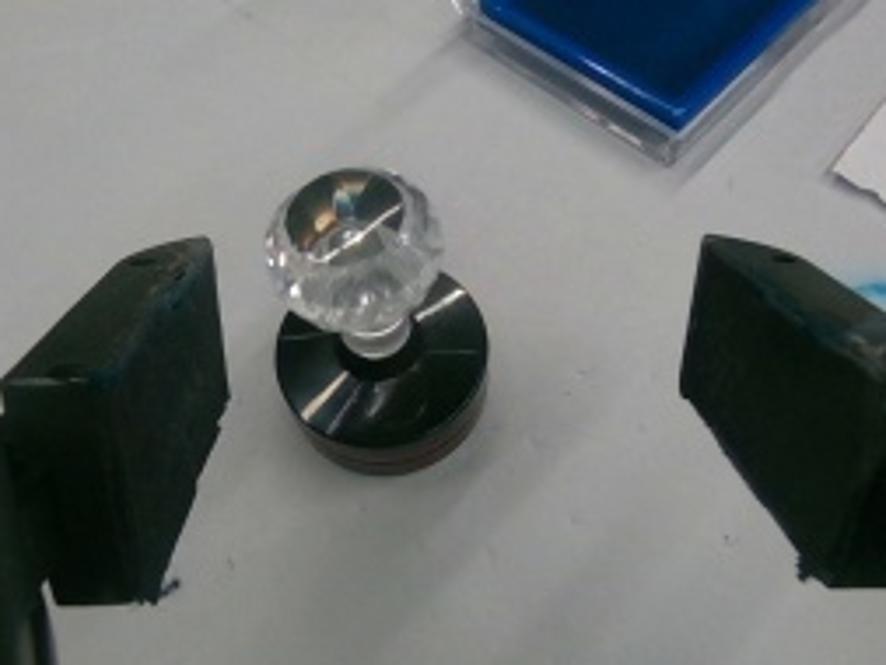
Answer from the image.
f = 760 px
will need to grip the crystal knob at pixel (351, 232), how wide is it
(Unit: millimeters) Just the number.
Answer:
32
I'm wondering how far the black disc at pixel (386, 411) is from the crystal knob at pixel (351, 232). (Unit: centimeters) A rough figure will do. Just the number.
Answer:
5
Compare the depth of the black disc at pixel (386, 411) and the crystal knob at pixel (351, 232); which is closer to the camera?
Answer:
crystal knob
